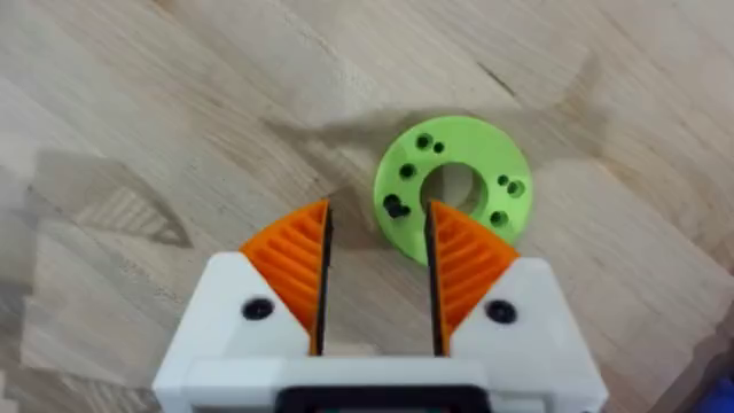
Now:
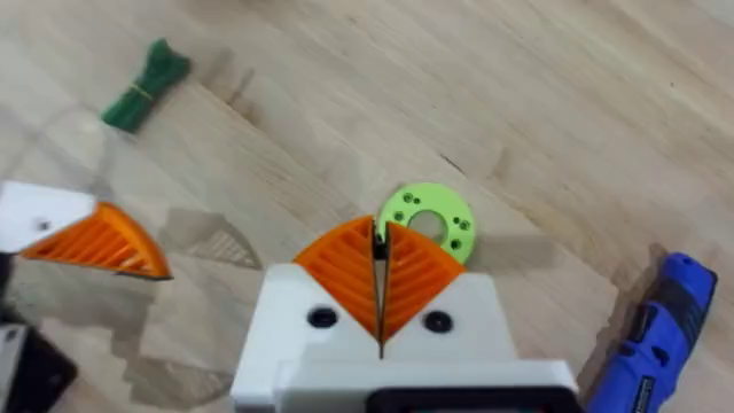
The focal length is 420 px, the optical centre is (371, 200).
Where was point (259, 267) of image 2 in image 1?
[186, 244]
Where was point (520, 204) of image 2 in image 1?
[604, 151]
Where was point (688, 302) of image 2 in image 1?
out of view
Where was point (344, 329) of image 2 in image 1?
on the gripper
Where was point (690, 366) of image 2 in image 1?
out of view
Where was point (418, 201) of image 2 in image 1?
[440, 148]
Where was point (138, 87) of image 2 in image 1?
out of view
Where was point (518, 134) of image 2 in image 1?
[616, 31]
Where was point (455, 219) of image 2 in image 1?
[501, 179]
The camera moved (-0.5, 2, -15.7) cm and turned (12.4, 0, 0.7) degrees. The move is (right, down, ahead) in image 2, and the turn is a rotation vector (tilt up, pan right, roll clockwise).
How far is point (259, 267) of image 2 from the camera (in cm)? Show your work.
Match in image 1: (186, 244)
Lens distortion: small
Without the rotation = (186, 244) rotated by (-12.4, 0, -0.7) degrees = (178, 342)
Shift in x = 178 − 259 = -81 px
Pixels from centre = 178 − 371 = -193 px
Depth = (focal length × move right − pixels from centre × move ahead) ÷ shift = (420 × (-0.5) − (-193) × (-15.7)) ÷ (-81) = (-210 − 3030.1) ÷ (-81) = -3240.1 ÷ (-81) = 40.0 cm
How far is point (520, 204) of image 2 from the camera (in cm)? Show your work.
Match in image 1: (604, 151)
Lens distortion: small
Without the rotation = (604, 151) rotated by (-12.4, 0, -0.7) degrees = (603, 239)
Shift in x = 603 − 520 = 83 px
Pixels from centre = 603 − 371 = 232 px
Depth = (focal length × move right − pixels from centre × move ahead) ÷ shift = (420 × (-0.5) − 232 × (-15.7)) ÷ 83 = (-210 − (-3642.4)) ÷ 83 = 3432.4 ÷ 83 = 41.4 cm
